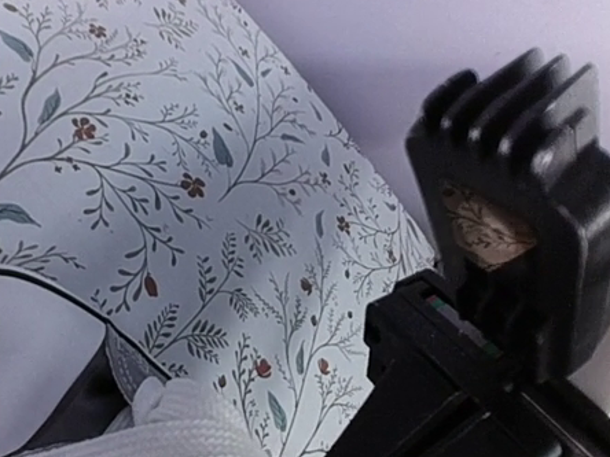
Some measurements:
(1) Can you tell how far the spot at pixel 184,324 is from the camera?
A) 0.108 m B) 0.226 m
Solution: B) 0.226 m
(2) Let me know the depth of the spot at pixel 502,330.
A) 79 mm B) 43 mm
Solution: A) 79 mm
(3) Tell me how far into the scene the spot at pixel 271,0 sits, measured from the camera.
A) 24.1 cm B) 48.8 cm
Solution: B) 48.8 cm
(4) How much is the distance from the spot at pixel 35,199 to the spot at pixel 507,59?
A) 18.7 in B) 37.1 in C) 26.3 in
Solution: A) 18.7 in
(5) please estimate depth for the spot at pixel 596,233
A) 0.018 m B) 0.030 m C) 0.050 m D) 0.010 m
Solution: C) 0.050 m
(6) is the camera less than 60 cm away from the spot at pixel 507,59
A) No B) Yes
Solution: B) Yes
